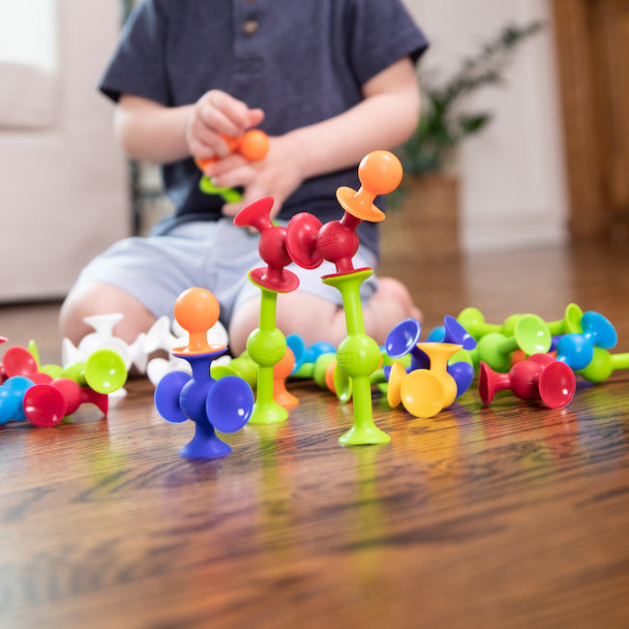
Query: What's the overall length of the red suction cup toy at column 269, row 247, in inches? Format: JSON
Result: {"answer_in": 2.0}
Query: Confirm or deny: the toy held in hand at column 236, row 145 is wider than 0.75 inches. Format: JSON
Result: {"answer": true}
